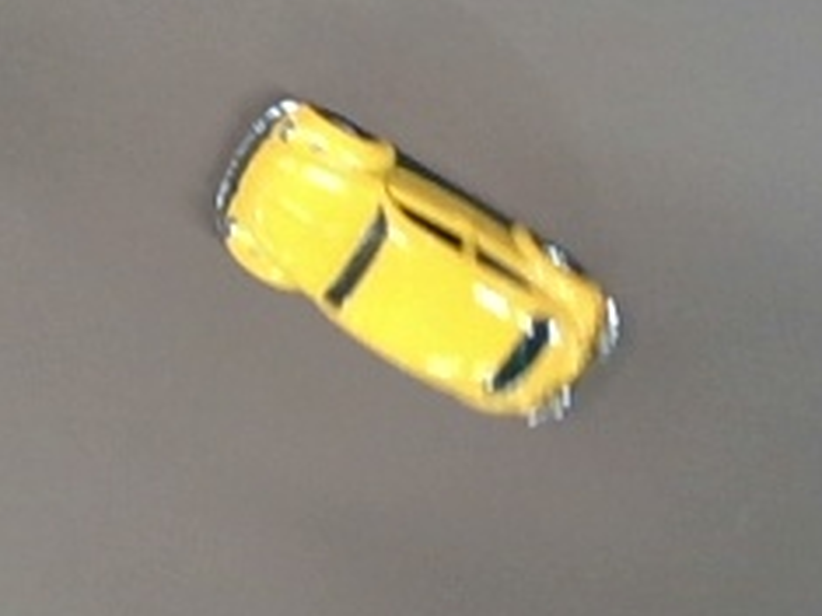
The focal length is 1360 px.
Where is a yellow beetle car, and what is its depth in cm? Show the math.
Location: (449, 288)
Opposite edges: (231, 155), (586, 373)
Span in pixels = √((586 − 231)² + (373 − 155)²) = 417 px
Physical span ≈ 11.3 cm
Distance from the camera = focal length × physical span ÷ span in pixels = 1360 × 11.3 ÷ 417 = 36.9 cm
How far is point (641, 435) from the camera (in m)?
0.39
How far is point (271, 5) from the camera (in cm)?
35.7
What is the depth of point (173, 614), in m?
0.43
